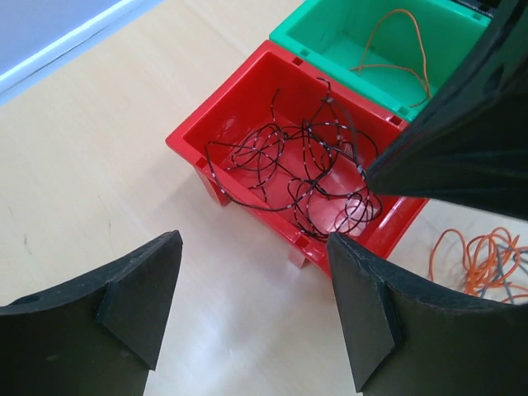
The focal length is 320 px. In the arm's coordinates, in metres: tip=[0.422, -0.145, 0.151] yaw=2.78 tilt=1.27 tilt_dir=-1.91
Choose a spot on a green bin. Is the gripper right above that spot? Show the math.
Green bin: pixel (327, 32)
Spot straight below the gripper: (271, 280)
Offset right in the image: about 0.061 m
Offset up in the image: about 0.234 m
Image right, in the arm's axes = (cos(yaw), sin(yaw)) = (cos(2.78), sin(2.78)) = (-0.935, 0.354)
Image up, in the arm's axes = (-sin(yaw), cos(yaw)) = (-0.354, -0.935)
Move = offset right * image right + offset up * image up = 0.061 * (-0.935, 0.354) + 0.234 * (-0.354, -0.935) = (-0.140, -0.197) m
Target = tip + move = (0.422, -0.145) + (-0.140, -0.197) = (0.282, -0.342) m
Length of the move = sqrt((-0.140)^2 + (-0.197)^2) = 0.242 m
Lined up (within 0.02 m)? 0.242 >= 0.02, so no
